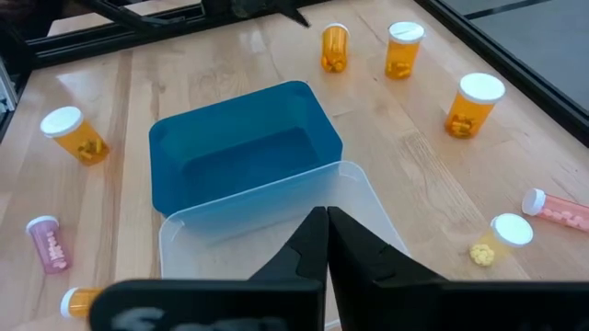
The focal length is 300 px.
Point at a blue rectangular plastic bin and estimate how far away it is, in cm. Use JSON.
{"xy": [250, 141], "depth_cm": 38.8}
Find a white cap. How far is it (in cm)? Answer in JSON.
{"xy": [64, 119], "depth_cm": 34.9}
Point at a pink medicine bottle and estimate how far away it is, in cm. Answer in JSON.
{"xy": [43, 225], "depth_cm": 31.6}
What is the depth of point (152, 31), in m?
0.55
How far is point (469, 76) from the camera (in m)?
0.33
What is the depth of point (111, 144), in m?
0.41
